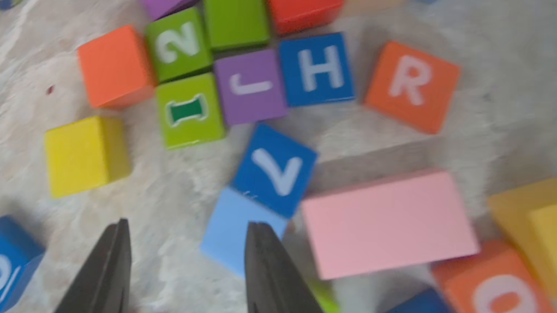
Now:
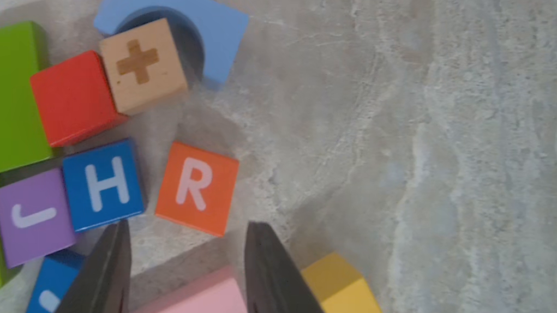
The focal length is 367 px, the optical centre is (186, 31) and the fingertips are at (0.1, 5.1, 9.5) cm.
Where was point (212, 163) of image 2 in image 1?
[432, 64]
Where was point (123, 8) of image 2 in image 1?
out of view
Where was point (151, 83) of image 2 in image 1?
out of view
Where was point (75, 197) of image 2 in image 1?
[289, 76]
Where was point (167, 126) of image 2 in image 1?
[373, 32]
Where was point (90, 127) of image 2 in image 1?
[318, 9]
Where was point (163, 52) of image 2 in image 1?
out of view
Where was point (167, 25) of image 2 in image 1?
out of view
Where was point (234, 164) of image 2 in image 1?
[455, 69]
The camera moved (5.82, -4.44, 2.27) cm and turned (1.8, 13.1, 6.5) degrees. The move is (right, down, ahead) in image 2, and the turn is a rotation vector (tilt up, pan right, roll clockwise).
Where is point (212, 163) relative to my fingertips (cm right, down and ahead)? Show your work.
Match in image 1: (432, 64)
Lens distortion: small
With the camera's turn undone = (432, 64) rotated by (-1.8, -13.1, -6.5) degrees = (328, 51)
Shift in x = 328 - 212 = 116 px
Pixels from centre = 328 - 186 = 142 px
Depth = (focal length · move right - pixels from centre · move ahead) / shift = (367 · 5.82 - 142 · 2.27) / 116 = (2135.94 - 322.34) / 116 = 1813.6 / 116 = 15.6 cm
Right of the camera ≈ 1.1 cm
Down from the camera ≈ 5.3 cm
Offset = (right, down, depth) - fingertips = (1.1, 5.3, 15.6) - (0.1, 5.1, 9.5) = (1.0, 0.2, 6.1) cm
Would the fingertips close on that exact spot? no
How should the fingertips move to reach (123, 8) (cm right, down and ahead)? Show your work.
Match in image 1: out of view, so can't triangulate
Depth ≈ 15.9 cm
Right of the camera = (x - centre x) · depth / focal length = (123 - 186) · 15.9 / 367 = -2.7 cm
Down from the camera = (y - centre y) · depth / focal length = (8 - 31) · 15.9 / 367 = -1.0 cm
Offset = (right, down, depth) - fingertips = (-2.7, -1.0, 15.9) - (0.1, 5.1, 9.5) = (-2.8, -6.1, 6.4) cm
Would the fingertips close on that exact spot? no
